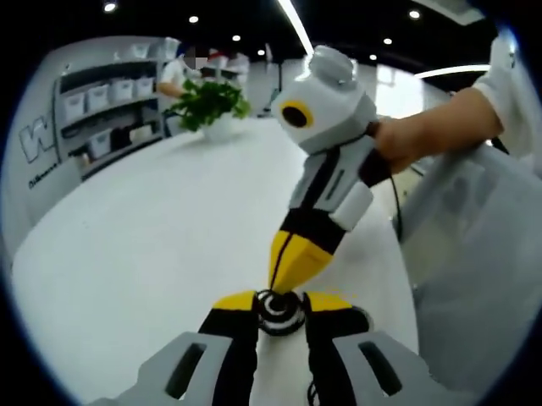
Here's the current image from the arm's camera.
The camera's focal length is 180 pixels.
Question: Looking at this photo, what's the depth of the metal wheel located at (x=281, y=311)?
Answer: approx. 124 mm

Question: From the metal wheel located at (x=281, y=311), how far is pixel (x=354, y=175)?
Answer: approx. 114 mm

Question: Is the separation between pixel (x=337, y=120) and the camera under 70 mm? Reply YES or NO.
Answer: NO

